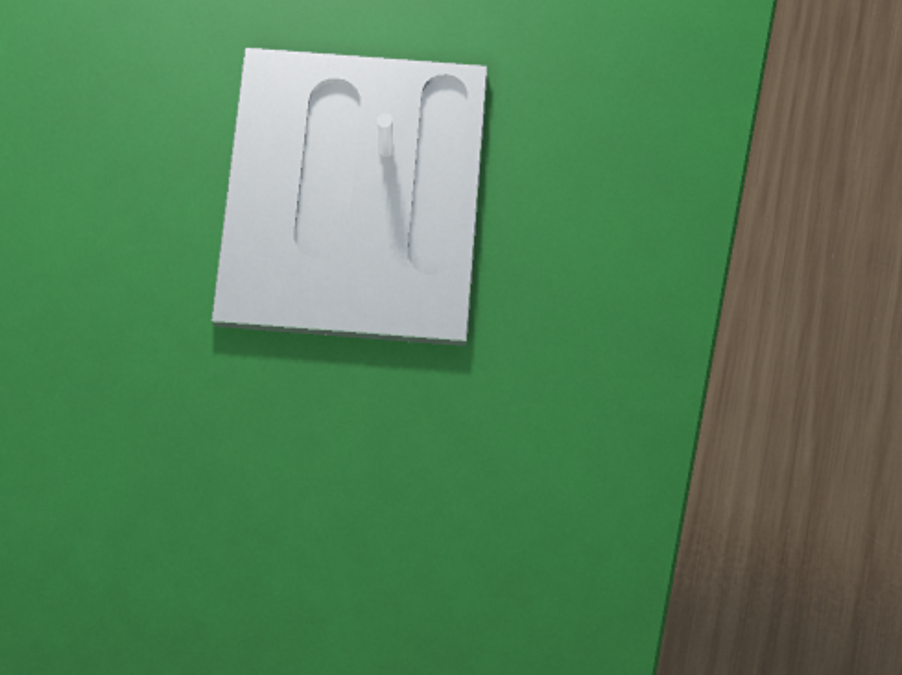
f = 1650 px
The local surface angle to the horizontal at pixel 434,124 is 0°.
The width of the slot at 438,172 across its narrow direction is 21 millimetres.
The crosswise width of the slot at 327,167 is 23 millimetres.
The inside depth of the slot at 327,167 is 5 millimetres.
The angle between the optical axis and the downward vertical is 16°.
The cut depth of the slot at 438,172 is 5 millimetres.
